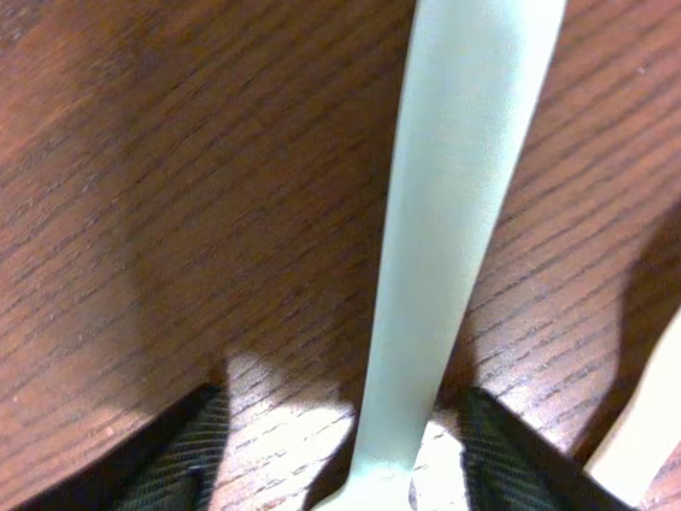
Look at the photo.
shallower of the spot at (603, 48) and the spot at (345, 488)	spot at (603, 48)
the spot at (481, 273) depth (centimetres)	8.7
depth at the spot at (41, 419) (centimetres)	9.9
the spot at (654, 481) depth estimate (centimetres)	10.0
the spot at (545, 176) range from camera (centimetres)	8.2
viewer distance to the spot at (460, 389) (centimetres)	9.4
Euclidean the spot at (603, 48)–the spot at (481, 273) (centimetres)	4.3
